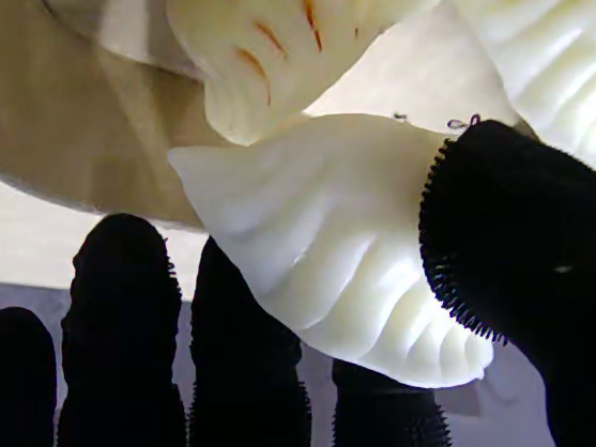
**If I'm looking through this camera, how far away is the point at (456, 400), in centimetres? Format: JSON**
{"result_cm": 44.7}

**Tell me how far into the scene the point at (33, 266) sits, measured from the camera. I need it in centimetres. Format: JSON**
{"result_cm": 31.6}

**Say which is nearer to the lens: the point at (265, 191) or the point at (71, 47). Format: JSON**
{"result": "point at (265, 191)"}

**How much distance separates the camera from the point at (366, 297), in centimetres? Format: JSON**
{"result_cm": 9.9}

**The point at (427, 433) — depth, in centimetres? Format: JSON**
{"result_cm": 11.1}

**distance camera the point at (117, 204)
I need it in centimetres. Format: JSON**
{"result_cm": 13.0}

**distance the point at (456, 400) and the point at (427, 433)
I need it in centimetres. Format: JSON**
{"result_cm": 36.3}

